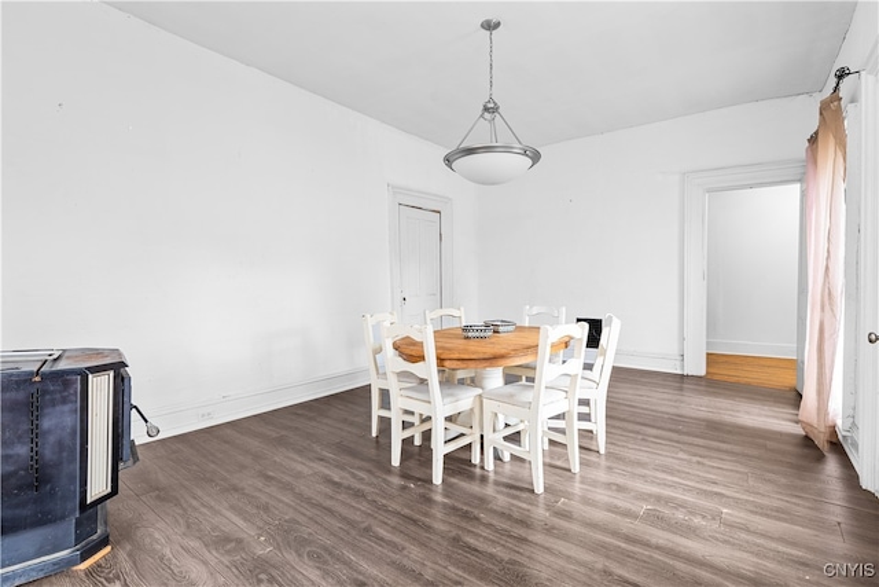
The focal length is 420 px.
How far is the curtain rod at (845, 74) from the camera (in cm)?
268.2
